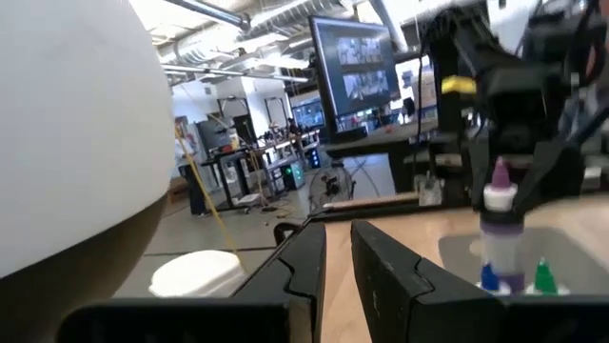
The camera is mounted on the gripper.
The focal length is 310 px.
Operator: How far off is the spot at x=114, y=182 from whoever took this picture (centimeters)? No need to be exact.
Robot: roughly 10cm
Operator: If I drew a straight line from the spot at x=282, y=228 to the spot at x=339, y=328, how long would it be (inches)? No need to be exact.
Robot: roughly 16in
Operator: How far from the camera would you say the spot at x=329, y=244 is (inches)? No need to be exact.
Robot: roughly 26in
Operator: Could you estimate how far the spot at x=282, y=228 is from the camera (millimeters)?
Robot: roughly 771mm
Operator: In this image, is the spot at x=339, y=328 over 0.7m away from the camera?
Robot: no
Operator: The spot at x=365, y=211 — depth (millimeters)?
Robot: roughly 776mm
